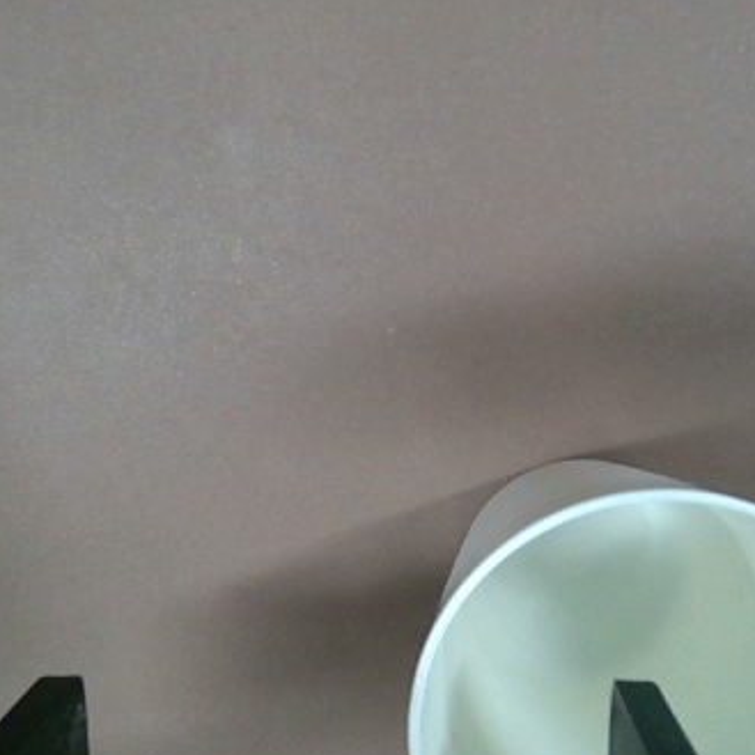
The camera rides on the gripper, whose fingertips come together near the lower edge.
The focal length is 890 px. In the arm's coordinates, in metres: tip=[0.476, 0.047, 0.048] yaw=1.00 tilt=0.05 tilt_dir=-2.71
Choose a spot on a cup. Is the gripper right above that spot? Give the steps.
Cup: at (597, 572)
Going straight down, the gripper lands at: (372, 630)
Offset right in the picture ≈ 0.055 m
Offset up in the picture ≈ 0.015 m
Picture right, in the arm's axes = (cos(yaw), sin(yaw)) = (cos(1.00), sin(1.00)) = (0.540, 0.841)
Picture up, in the arm's axes = (-sin(yaw), cos(yaw)) = (-0.841, 0.540)
Move = offset right × picture right + offset up × picture up = 0.055 × (0.540, 0.841) + 0.015 × (-0.841, 0.540) = (0.017, 0.054) m
New position = tip + move = (0.476, 0.047) + (0.017, 0.054) = (0.493, 0.101) m
Distance to move = √(0.017² + 0.054²) = 0.057 m
Lined up (within 0.02 m)? 0.057 ≥ 0.02, so no
